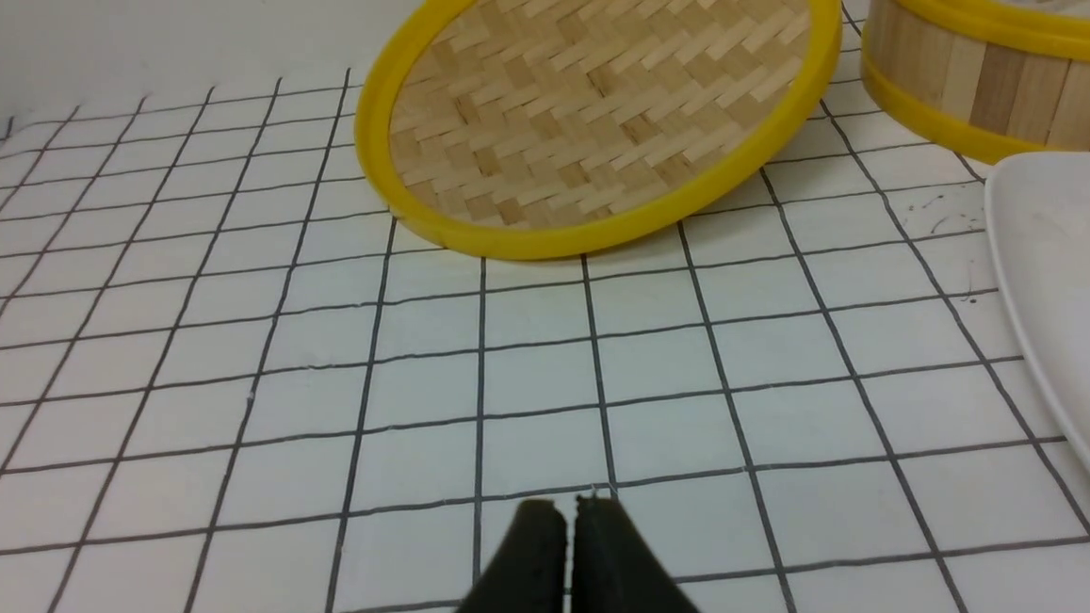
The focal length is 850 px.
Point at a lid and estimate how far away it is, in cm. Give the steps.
Position in the image: (569, 119)
Opposite edges: (355, 129), (797, 129)
Size in the image = 797 − 355 = 442 px
Real size ≈ 21.9 cm
Distance = focal length × real size ÷ size in the image = 850 × 21.9 ÷ 442 = 42.1 cm
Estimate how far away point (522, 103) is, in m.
0.449
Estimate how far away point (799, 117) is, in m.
0.385
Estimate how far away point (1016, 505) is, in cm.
27.4
